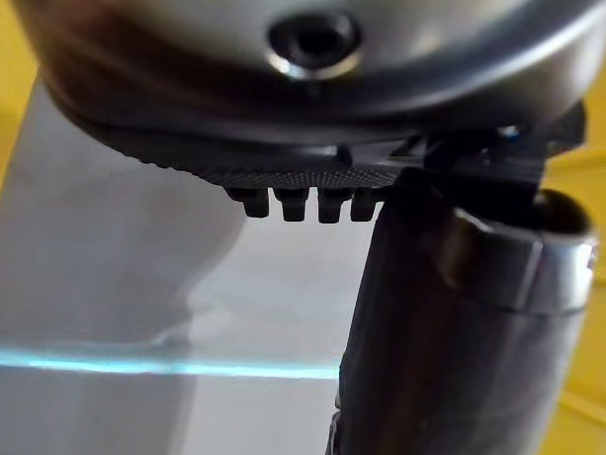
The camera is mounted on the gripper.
[request] Depth estimate for point (322, 184), please.
[reply] ~8 centimetres.
[request] Let me know whether point (350, 438) is farther from the camera than 4 centimetres.
[reply] Yes.
[request] how far away is point (276, 117) from the camera in this shot
[reply] ~5 centimetres.
[request] So how far away from us is point (215, 151) in this picture?
[reply] ~6 centimetres.
[request] i need the depth for point (407, 347)
[reply] ~5 centimetres.
